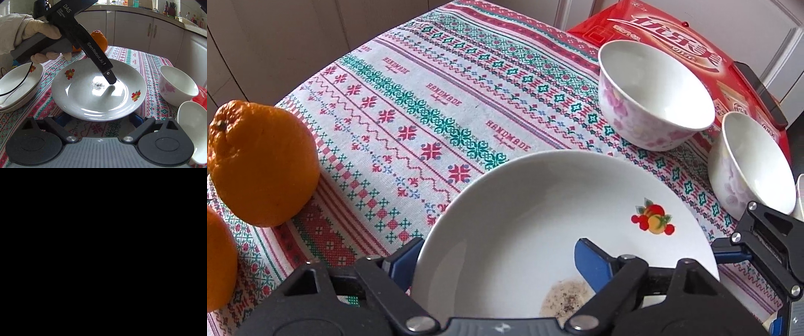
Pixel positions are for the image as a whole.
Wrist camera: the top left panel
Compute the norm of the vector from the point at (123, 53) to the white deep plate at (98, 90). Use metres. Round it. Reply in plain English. I get 0.26 m.
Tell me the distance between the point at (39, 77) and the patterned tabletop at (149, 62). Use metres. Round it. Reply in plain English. Roughly 0.37 m.
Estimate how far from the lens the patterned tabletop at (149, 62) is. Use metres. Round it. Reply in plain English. The depth is 0.32 m.
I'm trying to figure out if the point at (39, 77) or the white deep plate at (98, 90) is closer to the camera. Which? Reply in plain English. The white deep plate at (98, 90) is nearer.
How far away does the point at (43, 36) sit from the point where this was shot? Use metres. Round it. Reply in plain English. The point at (43, 36) sits about 0.13 m away.
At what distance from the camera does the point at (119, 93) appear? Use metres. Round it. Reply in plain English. Roughly 0.18 m.
